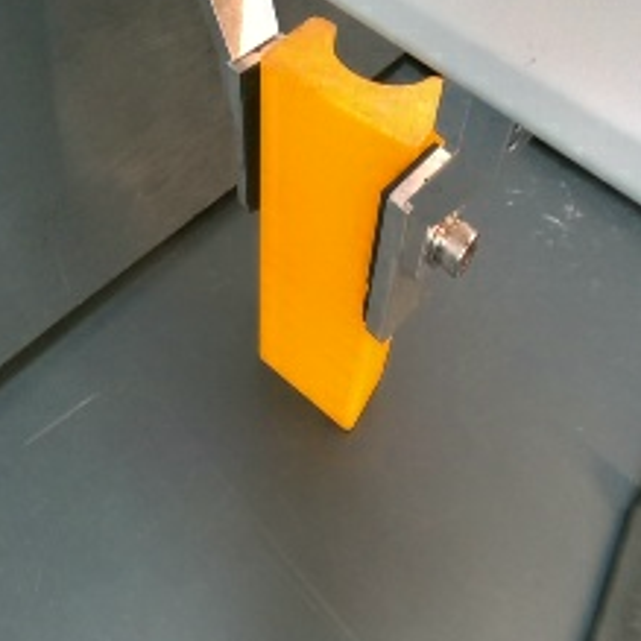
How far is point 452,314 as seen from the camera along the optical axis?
225 mm

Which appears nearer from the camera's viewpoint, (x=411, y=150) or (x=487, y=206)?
(x=411, y=150)

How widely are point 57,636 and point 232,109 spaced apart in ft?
0.446

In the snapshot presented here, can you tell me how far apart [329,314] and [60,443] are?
0.365 feet

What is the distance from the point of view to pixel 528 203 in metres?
0.273

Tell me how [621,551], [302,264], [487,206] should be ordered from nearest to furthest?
[302,264] → [621,551] → [487,206]

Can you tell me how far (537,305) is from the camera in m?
0.234

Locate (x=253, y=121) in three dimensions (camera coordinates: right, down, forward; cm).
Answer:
(-2.0, -4.4, 13.4)

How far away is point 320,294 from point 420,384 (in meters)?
0.073

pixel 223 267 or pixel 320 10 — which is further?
pixel 320 10

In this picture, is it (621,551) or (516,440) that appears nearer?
(621,551)

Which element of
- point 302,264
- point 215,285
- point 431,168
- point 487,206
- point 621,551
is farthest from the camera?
point 487,206

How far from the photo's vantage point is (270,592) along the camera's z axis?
154 mm

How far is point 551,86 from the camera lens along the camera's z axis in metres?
0.066

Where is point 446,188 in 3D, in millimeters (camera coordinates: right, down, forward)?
(28, -22, 105)

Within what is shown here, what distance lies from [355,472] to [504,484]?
6.0 cm

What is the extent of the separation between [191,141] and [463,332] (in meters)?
0.148

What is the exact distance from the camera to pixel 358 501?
0.174m

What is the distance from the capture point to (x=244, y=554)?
0.159 metres

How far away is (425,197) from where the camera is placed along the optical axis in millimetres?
104

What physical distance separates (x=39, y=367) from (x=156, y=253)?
0.213 feet

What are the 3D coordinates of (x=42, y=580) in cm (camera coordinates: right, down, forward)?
(-9.4, 6.6, 14.6)

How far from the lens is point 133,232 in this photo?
20.5 centimetres
